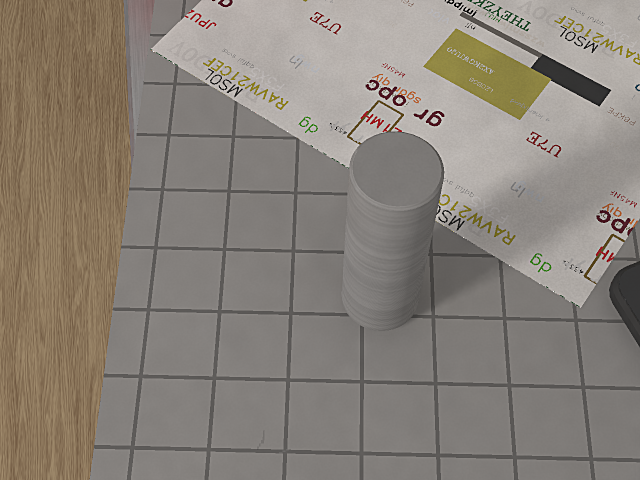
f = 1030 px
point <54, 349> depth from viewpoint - 132.5 cm
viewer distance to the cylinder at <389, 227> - 31.3 cm
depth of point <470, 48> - 44.6 cm
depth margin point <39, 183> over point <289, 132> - 102.7 cm
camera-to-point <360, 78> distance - 43.7 cm
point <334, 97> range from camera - 43.2 cm
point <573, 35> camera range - 45.0 cm
